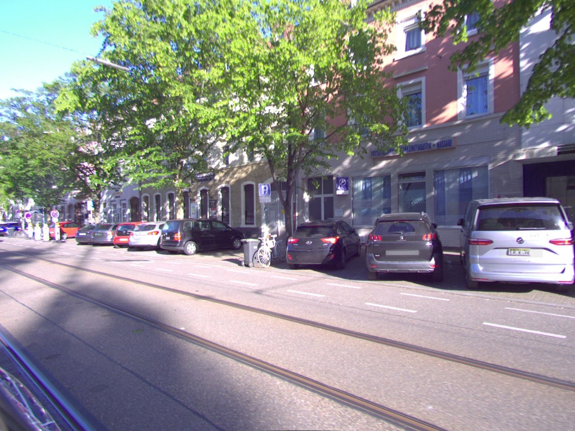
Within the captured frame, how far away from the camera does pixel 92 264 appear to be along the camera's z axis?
1300 centimetres

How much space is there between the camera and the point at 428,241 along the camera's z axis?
7.90 m

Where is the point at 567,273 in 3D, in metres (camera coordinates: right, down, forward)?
(5.03, 1.02, 6.23)

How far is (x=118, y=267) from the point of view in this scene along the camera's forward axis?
1206 cm

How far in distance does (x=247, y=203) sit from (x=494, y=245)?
17229mm

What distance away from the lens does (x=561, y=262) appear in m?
6.40

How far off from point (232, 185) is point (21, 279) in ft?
48.3

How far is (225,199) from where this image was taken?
80.0ft

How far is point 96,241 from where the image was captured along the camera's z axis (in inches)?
889

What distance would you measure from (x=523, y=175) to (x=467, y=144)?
7.42 feet

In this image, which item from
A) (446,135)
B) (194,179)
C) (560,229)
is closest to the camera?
(560,229)

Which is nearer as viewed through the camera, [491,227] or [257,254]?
[491,227]

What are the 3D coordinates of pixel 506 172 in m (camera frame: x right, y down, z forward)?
(7.86, -1.49, 12.54)

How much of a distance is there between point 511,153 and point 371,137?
504 centimetres

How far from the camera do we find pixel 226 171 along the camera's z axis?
23937 millimetres

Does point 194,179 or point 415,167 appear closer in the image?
point 415,167

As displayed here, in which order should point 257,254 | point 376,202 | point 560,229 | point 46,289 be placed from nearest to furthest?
point 560,229 → point 46,289 → point 257,254 → point 376,202

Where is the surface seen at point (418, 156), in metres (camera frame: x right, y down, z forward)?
(5.50, -2.42, 14.77)

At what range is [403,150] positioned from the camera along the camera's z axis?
13638 mm

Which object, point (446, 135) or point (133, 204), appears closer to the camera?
point (446, 135)

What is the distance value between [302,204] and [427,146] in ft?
24.1

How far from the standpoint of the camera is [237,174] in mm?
23180

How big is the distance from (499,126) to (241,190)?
1480cm
